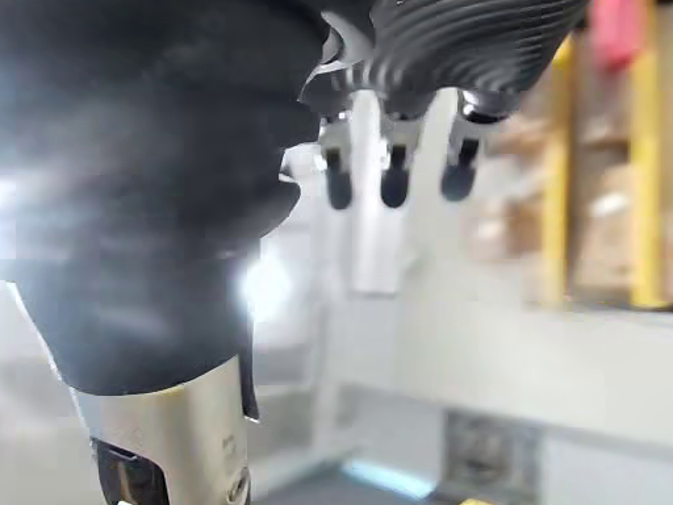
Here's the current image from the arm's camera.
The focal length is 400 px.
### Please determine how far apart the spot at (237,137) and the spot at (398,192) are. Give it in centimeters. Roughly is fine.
12 cm

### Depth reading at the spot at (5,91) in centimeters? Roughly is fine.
5 cm

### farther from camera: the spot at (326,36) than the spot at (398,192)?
no

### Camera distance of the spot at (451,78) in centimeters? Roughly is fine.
8 cm

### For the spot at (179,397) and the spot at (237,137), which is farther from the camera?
the spot at (179,397)

